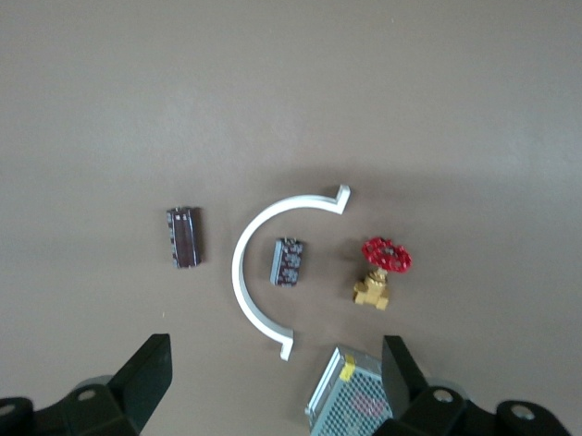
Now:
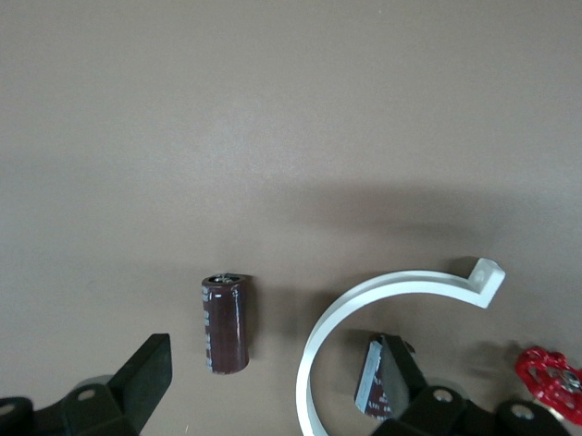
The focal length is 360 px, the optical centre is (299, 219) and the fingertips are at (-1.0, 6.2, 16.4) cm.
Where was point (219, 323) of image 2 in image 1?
[180, 235]
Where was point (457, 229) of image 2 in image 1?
[327, 168]
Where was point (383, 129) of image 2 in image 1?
[277, 106]
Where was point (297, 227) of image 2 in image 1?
[227, 173]
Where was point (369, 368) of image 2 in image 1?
[276, 257]
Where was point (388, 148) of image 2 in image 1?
[281, 118]
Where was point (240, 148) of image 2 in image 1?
[185, 122]
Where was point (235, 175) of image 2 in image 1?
[184, 140]
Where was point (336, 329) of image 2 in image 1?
[255, 234]
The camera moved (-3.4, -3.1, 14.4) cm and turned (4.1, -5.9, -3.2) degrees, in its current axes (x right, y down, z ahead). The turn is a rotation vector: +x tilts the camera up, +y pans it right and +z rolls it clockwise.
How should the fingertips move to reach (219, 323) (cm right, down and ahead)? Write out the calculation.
In image 1: (180, 235)
Lens distortion: small
Without the rotation = (180, 235) rotated by (-4.1, 5.9, 3.2) degrees = (218, 255)
Shift in y = 255 - 323 = -68 px
Pixels from centre = 255 - 219 = 36 px
Depth = (focal length * move down - pixels from centre * move ahead) / shift = (360 * (-3.1) - 36 * 14.4) / (-68) = (-1116 - 518.4) / (-68) = -1634.4 / (-68) = 24.0 cm
Right of the camera = (x - centre x) * depth / focal length = (219 - 299) * 24.0 / 360 = -5.3 cm
Down from the camera = (y - centre y) * depth / focal length = (323 - 219) * 24.0 / 360 = 6.9 cm
Offset = (right, down, depth) - fingertips = (-5.3, 6.9, 24.0) - (-1.0, 6.2, 16.4) = (-4.3, 0.7, 7.6) cm
Would the fingertips close on that exact spot? no
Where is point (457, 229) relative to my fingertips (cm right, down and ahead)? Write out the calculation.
In image 1: (327, 168)
Lens distortion: small
Without the rotation = (327, 168) rotated by (-4.1, 5.9, 3.2) degrees = (366, 196)
Shift in x = 366 - 457 = -91 px
Pixels from centre = 366 - 299 = 67 px
Depth = (focal length * move right - pixels from centre * move ahead) / shift = (360 * (-3.4) - 67 * 14.4) / (-91) = (-1224 - 964.8) / (-91) = -2188.8 / (-91) = 24.1 cm
Right of the camera = (x - centre x) * depth / focal length = (457 - 299) * 24.1 / 360 = 10.6 cm
Down from the camera = (y - centre y) * depth / focal length = (229 - 219) * 24.1 / 360 = 0.7 cm
Offset = (right, down, depth) - fingertips = (10.6, 0.7, 24.1) - (-1.0, 6.2, 16.4) = (11.6, -5.5, 7.7) cm
Would the fingertips close on that exact spot? no
